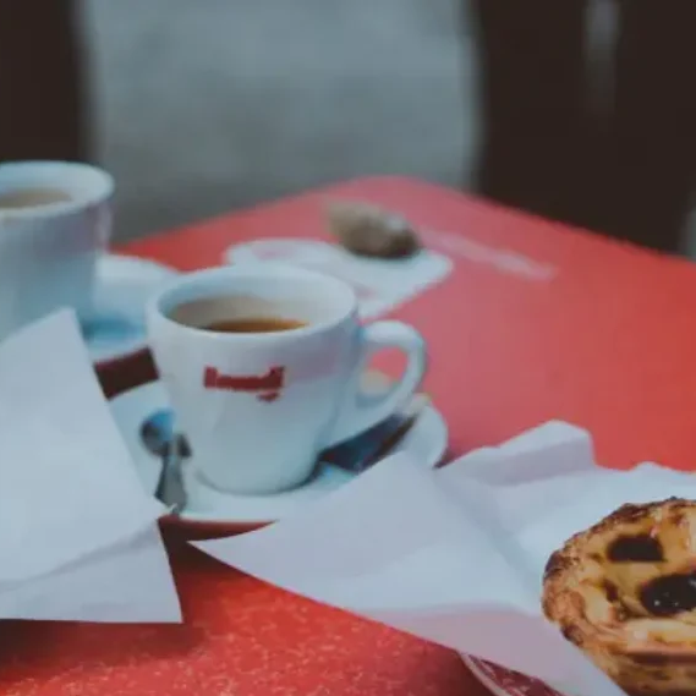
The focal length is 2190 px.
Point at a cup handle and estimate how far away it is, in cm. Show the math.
Pixel: (410, 372)
Edge pixels: (388, 417), (396, 321)
Span in pixels = sqrt((396 - 388)**2 + (417 - 321)**2) = 96 px
Physical span ~ 3.2 cm
Depth = focal length * physical span / span in pixels = 2190 * 3.2 / 96 = 73.0 cm
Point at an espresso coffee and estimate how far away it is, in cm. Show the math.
Pixel: (256, 324)
Edge pixels: (206, 327), (306, 323)
Span in pixels = sqrt((306 - 206)**2 + (327 - 323)**2) = 100 px
Physical span ~ 3.3 cm
Depth = focal length * physical span / span in pixels = 2190 * 3.3 / 100 = 72.3 cm
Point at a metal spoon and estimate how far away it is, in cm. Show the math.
Pixel: (170, 458)
Edge pixels: (158, 411), (177, 513)
Span in pixels = sqrt((177 - 158)**2 + (513 - 411)**2) = 104 px
Physical span ~ 3.4 cm
Depth = focal length * physical span / span in pixels = 2190 * 3.4 / 104 = 71.6 cm
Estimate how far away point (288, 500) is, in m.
0.70
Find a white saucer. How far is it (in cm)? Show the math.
Pixel: (237, 505)
Edge pixels: (135, 464), (436, 464)
Span in pixels = 436 - 135 = 301 px
Physical span ~ 9.8 cm
Depth = focal length * physical span / span in pixels = 2190 * 9.8 / 301 = 71.3 cm
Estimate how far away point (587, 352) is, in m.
0.82
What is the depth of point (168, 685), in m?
0.63
